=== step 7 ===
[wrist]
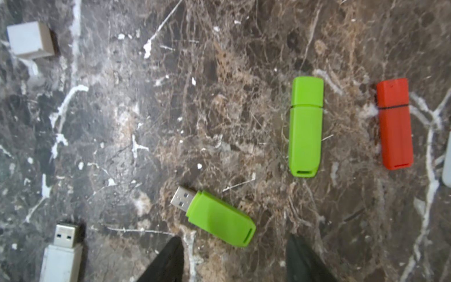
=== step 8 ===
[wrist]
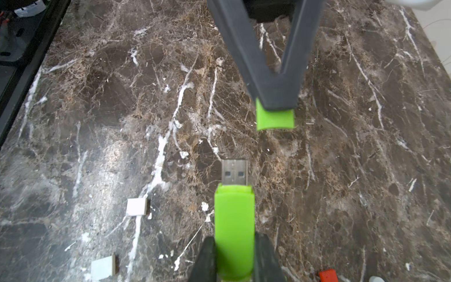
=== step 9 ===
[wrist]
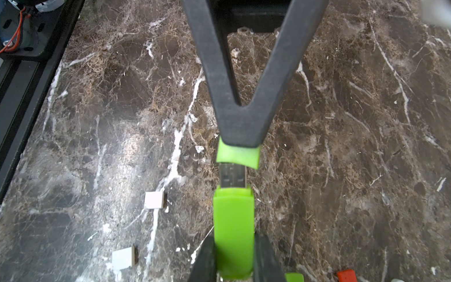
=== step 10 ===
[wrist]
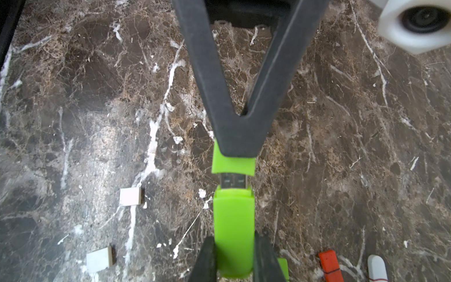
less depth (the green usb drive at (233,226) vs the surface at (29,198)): green usb drive at (233,226)
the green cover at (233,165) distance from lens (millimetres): 82
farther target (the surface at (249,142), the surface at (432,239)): surface at (432,239)
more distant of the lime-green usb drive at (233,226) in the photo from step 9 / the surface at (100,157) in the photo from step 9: surface at (100,157) in the photo from step 9
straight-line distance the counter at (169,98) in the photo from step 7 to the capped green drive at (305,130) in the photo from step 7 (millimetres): 88
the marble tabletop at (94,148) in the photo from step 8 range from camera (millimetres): 233
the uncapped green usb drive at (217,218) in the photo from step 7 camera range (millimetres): 124
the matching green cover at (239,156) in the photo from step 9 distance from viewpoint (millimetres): 81
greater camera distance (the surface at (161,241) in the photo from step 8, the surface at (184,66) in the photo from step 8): surface at (184,66) in the photo from step 8
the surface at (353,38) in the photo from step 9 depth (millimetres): 321
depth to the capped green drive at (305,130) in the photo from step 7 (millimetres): 119
